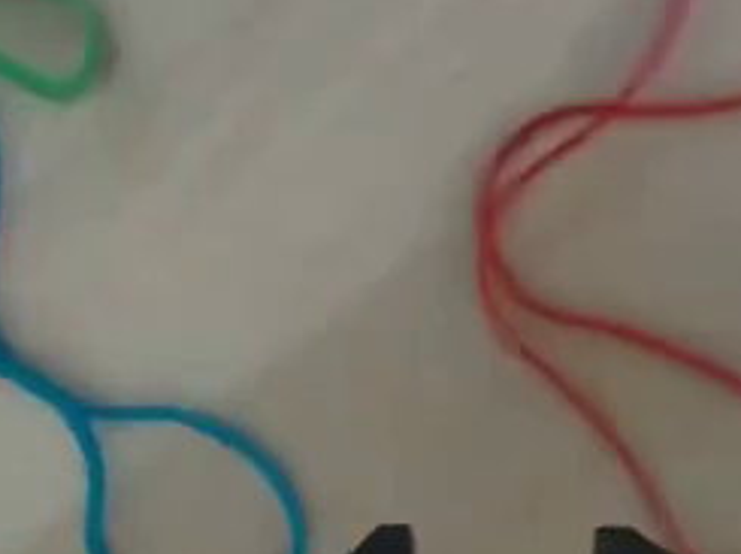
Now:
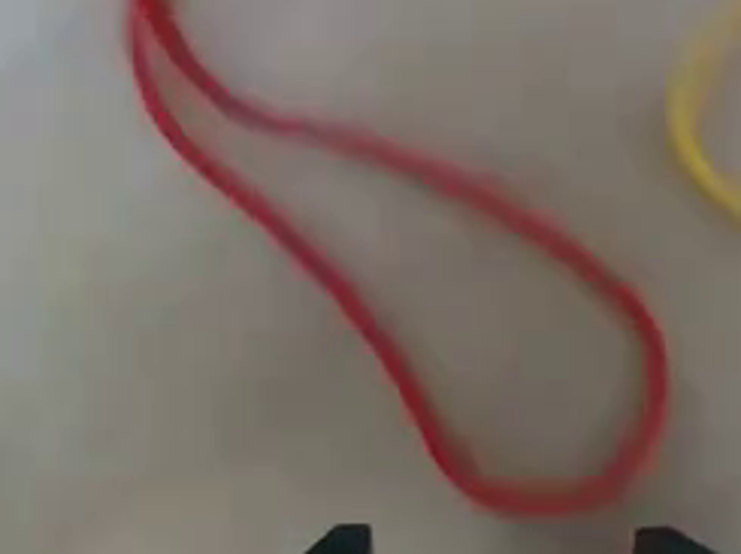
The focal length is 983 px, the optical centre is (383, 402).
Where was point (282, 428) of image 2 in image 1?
[555, 522]
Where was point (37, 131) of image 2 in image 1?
[397, 322]
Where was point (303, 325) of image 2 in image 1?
[574, 451]
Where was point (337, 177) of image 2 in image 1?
[602, 352]
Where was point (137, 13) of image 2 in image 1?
[471, 246]
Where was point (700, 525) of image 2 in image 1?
out of view
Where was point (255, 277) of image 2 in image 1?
[542, 418]
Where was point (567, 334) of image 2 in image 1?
out of view
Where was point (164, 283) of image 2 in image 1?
[478, 422]
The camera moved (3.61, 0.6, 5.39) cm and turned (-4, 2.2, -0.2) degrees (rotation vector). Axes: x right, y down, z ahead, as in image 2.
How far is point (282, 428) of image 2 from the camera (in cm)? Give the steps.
In image 1: (555, 522)
Lens distortion: small
With the camera's turn undone = (555, 522) rotated by (4, -2.2, 0.2) degrees = (515, 453)
Disparity in x = 515 - 282 = 233 px
Pixels from centre = 515 - 383 = 132 px
Depth = (focal length × move right - pixels from centre × move ahead) / disparity = (983 × 3.61 - 132 × 5.39) / 233 = (3548.63 - 711.48) / 233 = 2837.15 / 233 = 12.2 cm
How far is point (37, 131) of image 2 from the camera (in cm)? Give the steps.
In image 1: (397, 322)
Lens distortion: small
With the camera's turn undone = (397, 322) rotated by (4, -2.2, 0.2) degrees = (360, 252)
Disparity in x = 360 - 37 = 323 px
Pixels from centre = 360 - 383 = -23 px
Depth = (focal length × move right - pixels from centre × move ahead) / disparity = (983 × 3.61 - (-23) × 5.39) / 323 = (3548.63 - (-123.97)) / 323 = 3672.6 / 323 = 11.4 cm
